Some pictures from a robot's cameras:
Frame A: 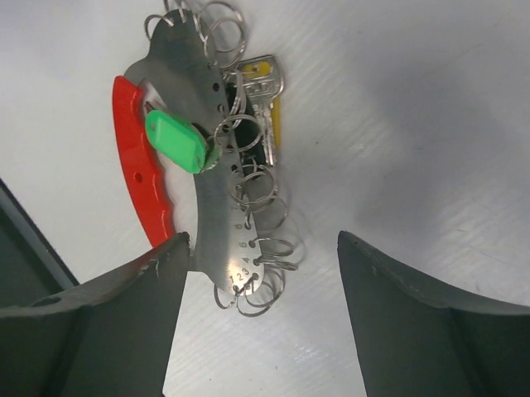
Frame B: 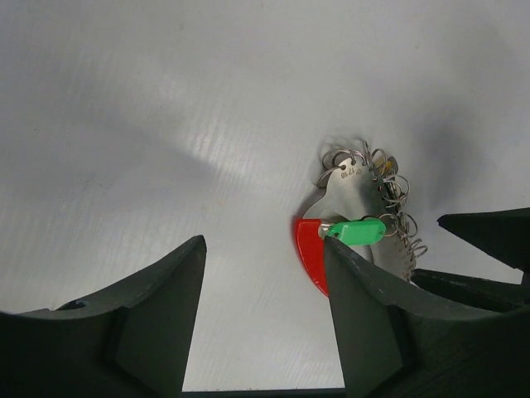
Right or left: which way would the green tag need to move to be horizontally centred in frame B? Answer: left
